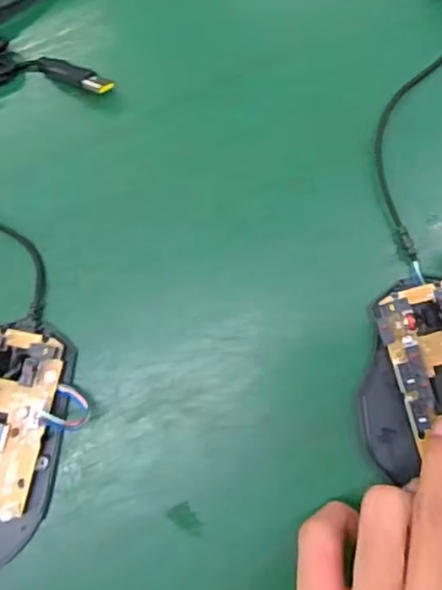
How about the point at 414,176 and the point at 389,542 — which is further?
the point at 414,176

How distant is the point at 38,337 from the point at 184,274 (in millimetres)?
79

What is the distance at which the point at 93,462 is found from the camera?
32.9 cm

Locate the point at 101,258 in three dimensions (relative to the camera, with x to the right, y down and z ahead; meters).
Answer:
(-0.063, -0.021, 0.340)

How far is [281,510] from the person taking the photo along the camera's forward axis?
324 mm

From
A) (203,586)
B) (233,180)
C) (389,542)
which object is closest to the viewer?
(389,542)

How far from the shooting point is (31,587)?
1.063 feet

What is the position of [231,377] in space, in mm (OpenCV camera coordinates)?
(6, 39, 330)

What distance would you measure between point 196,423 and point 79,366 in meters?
0.065

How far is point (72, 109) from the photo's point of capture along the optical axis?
0.357m

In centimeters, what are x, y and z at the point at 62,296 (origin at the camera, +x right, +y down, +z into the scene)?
(-8.1, -0.2, 33.7)

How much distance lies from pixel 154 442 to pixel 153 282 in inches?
3.05

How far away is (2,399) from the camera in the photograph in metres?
0.331

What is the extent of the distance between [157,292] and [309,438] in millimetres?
106

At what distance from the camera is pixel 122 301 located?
33.7cm

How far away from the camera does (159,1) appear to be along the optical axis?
0.378m

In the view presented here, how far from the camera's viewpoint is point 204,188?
34.8 centimetres

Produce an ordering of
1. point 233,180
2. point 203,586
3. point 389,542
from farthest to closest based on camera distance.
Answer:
point 233,180 > point 203,586 > point 389,542

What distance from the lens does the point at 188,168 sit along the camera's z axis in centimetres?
35.0

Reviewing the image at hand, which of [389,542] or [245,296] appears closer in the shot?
[389,542]

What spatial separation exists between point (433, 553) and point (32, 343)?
200 mm

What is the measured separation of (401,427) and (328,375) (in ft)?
0.140
